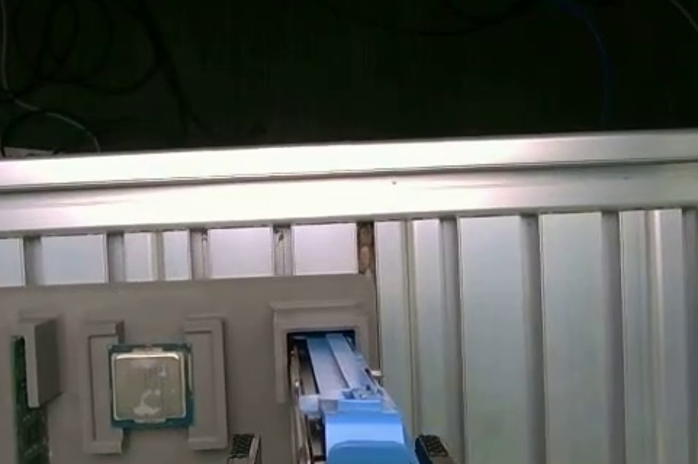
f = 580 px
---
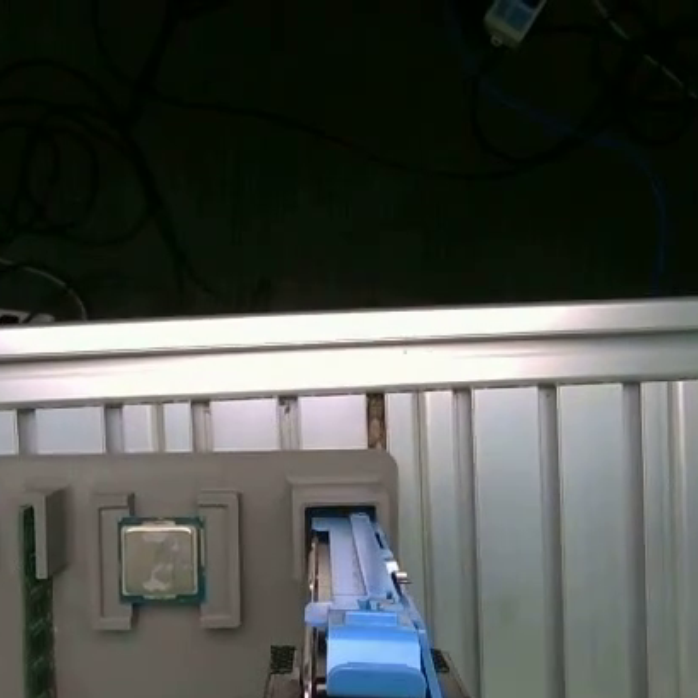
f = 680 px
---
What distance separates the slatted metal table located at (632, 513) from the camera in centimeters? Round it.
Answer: About 31 cm.
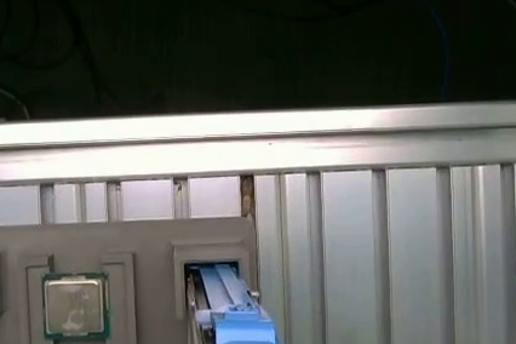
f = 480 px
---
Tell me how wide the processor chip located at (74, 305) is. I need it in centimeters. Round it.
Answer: About 4 cm across.
